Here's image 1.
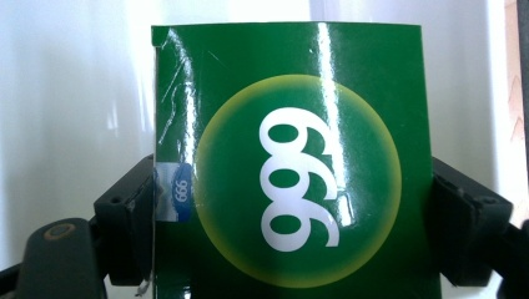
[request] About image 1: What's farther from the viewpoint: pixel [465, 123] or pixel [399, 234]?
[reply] pixel [465, 123]
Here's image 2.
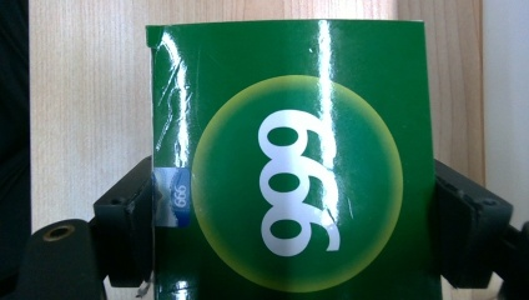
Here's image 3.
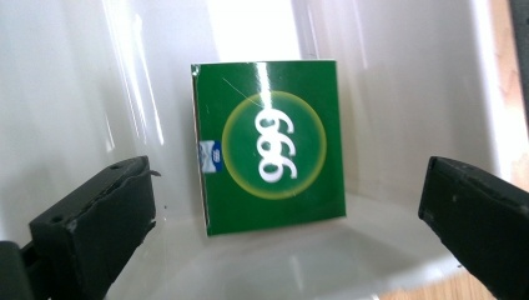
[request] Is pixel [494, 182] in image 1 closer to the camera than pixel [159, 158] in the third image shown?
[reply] No.
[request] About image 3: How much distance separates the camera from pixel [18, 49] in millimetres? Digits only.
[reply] 187
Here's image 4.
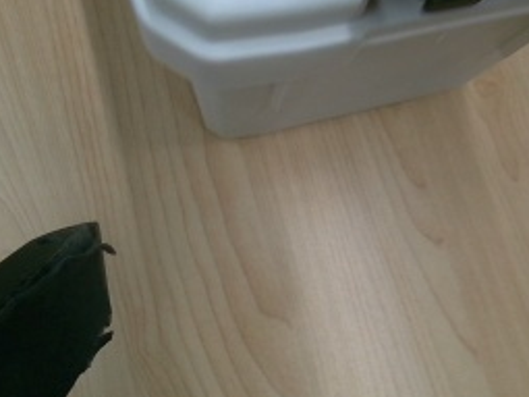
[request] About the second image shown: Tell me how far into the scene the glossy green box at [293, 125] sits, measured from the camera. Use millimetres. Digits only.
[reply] 70
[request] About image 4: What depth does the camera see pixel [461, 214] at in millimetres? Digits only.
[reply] 252
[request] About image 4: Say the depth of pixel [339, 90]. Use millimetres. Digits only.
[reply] 192
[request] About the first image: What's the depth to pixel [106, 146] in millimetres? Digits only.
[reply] 197
